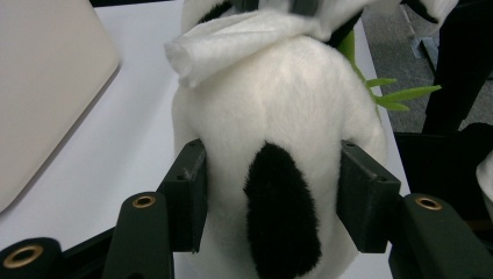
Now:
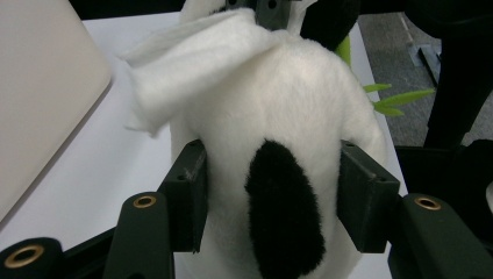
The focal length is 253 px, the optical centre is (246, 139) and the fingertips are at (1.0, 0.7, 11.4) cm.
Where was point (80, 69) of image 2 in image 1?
[91, 53]
